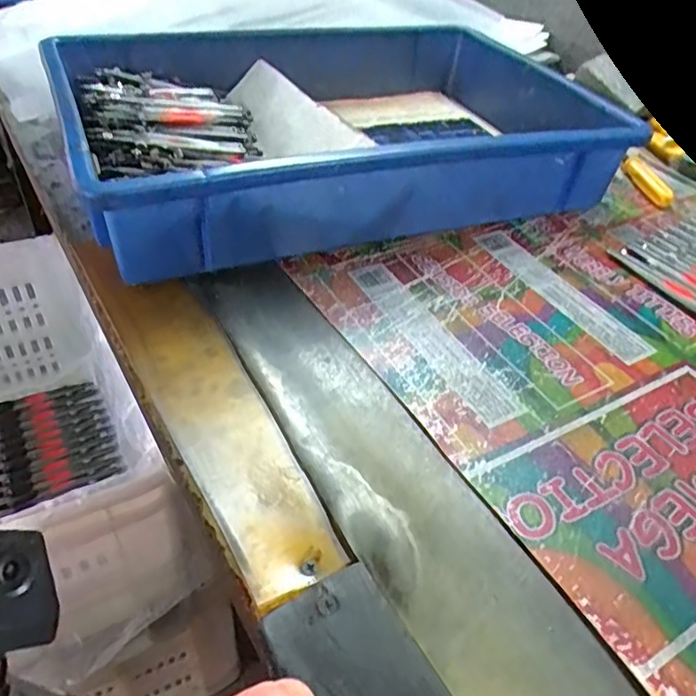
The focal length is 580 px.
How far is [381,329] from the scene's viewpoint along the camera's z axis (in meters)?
0.363

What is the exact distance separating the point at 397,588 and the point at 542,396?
148 millimetres

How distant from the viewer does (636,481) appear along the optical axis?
0.295 meters

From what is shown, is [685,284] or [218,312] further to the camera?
[685,284]

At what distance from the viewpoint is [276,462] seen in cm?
28.0

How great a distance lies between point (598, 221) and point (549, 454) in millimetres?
269

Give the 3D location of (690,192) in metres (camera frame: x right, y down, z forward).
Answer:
(0.320, -0.146, 0.544)

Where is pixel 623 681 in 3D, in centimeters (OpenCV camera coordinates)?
(10.6, 12.8, 22.3)

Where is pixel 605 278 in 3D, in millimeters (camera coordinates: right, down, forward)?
(189, -51, 427)

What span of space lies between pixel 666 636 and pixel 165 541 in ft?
1.217

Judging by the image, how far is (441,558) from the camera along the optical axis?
254 millimetres

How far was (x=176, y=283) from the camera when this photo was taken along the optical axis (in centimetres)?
37.6

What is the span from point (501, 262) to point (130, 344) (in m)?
0.264

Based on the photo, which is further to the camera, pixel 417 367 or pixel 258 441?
pixel 417 367

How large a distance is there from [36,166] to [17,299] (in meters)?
0.182

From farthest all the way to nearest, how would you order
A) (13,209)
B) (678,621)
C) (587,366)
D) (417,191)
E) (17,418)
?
1. (13,209)
2. (17,418)
3. (417,191)
4. (587,366)
5. (678,621)

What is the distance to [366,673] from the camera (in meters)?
0.211

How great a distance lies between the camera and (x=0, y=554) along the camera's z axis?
0.145m

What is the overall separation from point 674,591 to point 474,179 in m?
0.293

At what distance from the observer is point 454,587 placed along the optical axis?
24.6cm

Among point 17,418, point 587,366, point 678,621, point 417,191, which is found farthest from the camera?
point 17,418

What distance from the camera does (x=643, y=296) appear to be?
0.414m

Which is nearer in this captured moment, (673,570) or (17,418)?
(673,570)
